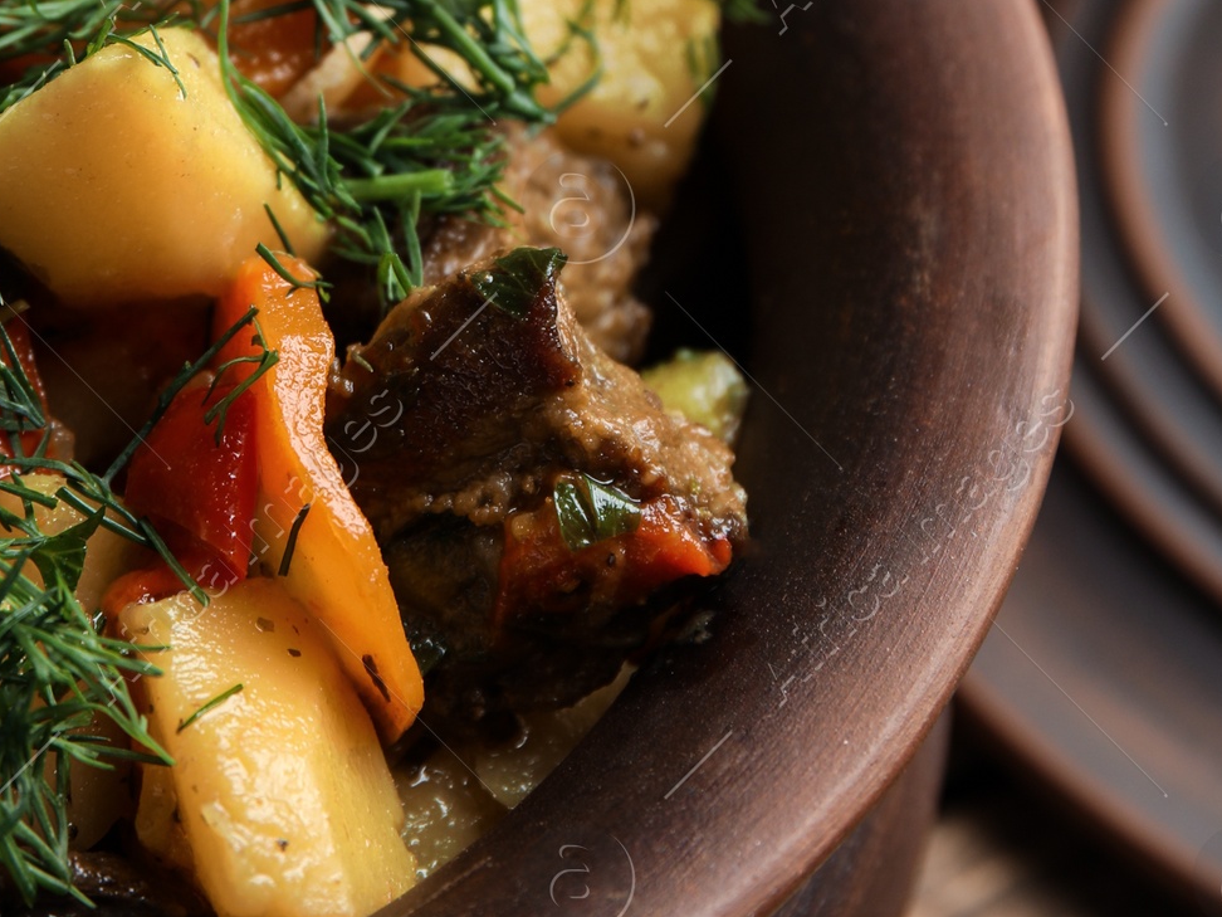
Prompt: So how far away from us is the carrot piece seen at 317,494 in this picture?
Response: 32.4 centimetres

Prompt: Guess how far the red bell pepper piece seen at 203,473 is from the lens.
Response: 32.6 centimetres

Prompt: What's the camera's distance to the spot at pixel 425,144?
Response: 34.9 centimetres

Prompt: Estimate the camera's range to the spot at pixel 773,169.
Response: 36.2 centimetres

